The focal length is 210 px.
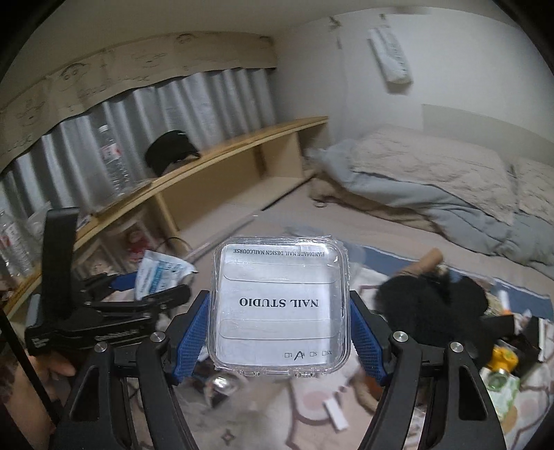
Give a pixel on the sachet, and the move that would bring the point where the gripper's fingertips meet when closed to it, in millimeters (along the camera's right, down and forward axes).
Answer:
(159, 270), offset (-132, -1, 78)

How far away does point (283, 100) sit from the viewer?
1195 millimetres

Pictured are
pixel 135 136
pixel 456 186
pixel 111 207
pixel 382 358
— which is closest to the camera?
pixel 382 358

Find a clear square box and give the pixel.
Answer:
(280, 308)

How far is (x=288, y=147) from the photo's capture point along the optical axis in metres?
1.003

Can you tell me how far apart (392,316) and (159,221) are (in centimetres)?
70.7

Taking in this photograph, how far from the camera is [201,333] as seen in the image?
0.291ft

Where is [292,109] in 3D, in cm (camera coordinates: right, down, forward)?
(9.1, -82.9, 120.6)

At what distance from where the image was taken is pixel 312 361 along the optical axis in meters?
0.087

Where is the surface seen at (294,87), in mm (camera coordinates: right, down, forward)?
(101, -938, 1091)

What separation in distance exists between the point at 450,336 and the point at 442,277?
0.498ft

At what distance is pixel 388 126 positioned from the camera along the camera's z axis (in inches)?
32.25

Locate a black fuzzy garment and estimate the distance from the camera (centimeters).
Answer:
[433,312], 26.6 centimeters

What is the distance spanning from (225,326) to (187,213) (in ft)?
2.935

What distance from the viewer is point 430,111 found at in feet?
2.330

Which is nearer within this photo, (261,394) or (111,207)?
(261,394)

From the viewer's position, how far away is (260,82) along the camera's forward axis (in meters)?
1.036

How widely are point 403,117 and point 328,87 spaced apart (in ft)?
1.486

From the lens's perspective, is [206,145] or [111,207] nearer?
[111,207]

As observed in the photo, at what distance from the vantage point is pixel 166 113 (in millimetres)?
737
